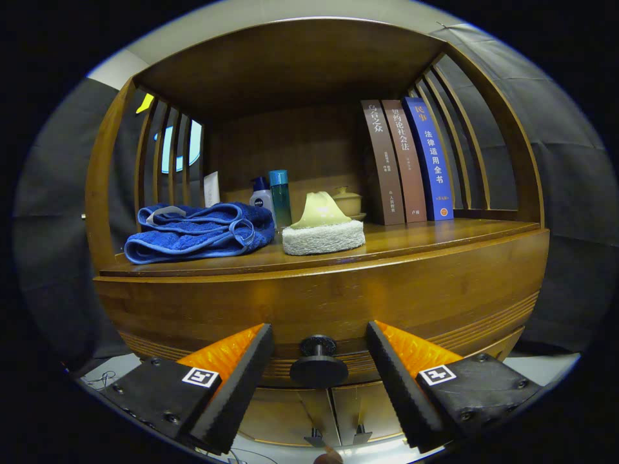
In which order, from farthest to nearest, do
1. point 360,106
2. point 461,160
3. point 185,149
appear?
point 185,149, point 360,106, point 461,160

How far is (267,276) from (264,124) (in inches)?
19.52

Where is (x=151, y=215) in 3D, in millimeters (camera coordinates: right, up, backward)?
(-197, 26, -209)

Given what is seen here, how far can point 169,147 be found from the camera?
0.325m

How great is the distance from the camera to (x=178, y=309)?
5.34 inches

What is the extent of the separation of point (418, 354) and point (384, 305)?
0.051m

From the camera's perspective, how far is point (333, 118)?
463 millimetres

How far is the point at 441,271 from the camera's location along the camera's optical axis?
0.409ft

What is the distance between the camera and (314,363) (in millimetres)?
96

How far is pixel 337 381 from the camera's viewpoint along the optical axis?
9.5 centimetres

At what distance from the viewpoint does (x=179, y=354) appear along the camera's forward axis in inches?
5.45

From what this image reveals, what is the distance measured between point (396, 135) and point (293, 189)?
270 millimetres

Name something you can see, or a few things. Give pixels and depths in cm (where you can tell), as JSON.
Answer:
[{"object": "small lidded pot", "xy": [347, 200], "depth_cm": 38.3}, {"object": "folded blue towel", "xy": [196, 232], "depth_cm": 20.8}, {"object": "countertop", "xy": [451, 233]}, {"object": "pale yellow handle", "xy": [320, 210], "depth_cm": 18.2}]

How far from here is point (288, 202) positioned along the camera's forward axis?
1.396ft

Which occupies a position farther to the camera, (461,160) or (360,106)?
(360,106)

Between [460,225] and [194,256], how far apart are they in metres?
0.302

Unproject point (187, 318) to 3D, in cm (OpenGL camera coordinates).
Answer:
(-9.9, -7.7, -13.6)

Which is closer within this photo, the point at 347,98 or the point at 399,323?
the point at 399,323
